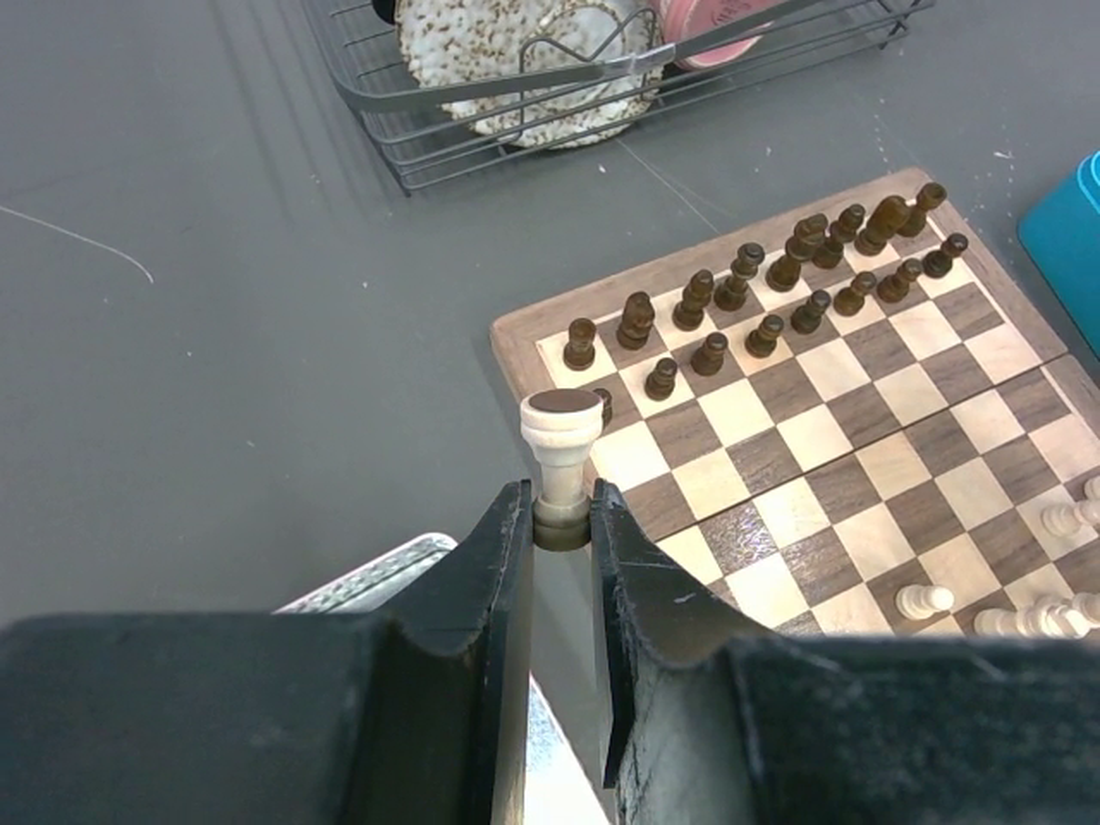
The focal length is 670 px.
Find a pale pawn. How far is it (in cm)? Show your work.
Pixel: (918, 602)
Endpoints: (896, 602), (953, 602)
Size in pixels = 953 − 896 = 57 px
Physical size ≈ 2.5 cm
Depth = focal length × physical size ÷ size in pixels = 670 × 2.5 ÷ 57 = 29.4 cm
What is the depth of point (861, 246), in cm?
38.3
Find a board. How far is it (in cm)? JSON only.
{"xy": [696, 459], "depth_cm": 33.8}
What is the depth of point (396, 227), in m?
0.41
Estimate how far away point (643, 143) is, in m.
0.44
